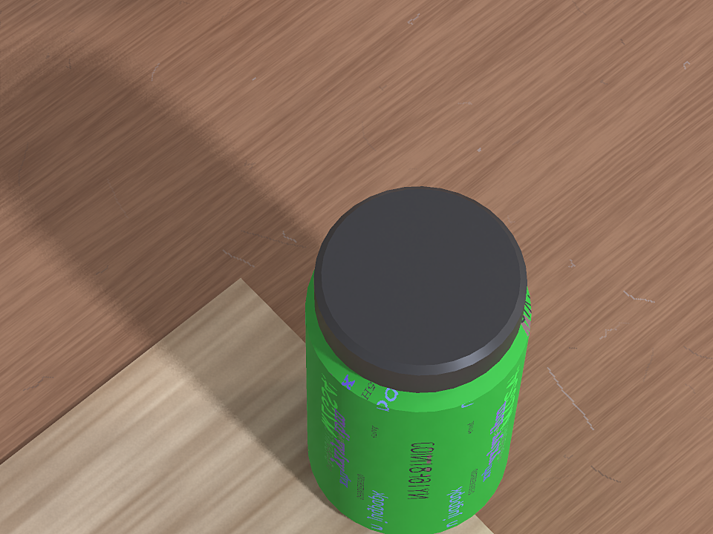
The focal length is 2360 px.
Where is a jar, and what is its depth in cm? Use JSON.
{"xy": [414, 359], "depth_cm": 62.2}
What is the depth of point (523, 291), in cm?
63.3
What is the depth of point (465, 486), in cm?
69.4
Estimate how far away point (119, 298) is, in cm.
76.4
